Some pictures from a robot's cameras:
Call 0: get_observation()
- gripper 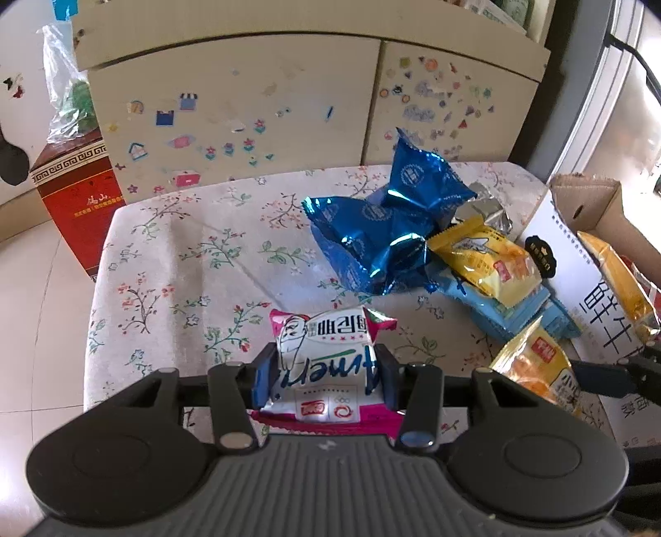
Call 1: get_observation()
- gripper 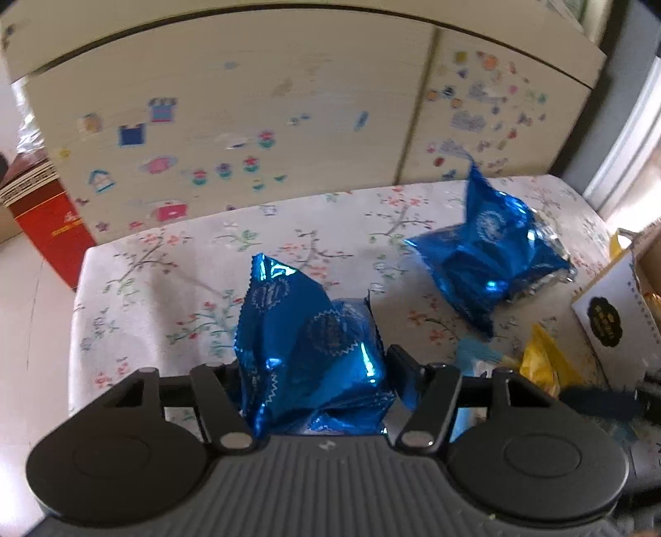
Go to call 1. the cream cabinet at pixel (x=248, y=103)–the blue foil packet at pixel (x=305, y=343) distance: 15 cm
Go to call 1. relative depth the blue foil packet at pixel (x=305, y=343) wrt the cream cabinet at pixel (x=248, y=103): -6 cm
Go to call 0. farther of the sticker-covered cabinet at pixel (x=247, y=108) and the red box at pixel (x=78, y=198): The red box
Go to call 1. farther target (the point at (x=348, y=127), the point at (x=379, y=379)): The point at (x=348, y=127)
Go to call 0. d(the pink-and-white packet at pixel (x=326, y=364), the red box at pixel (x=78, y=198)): 52 cm
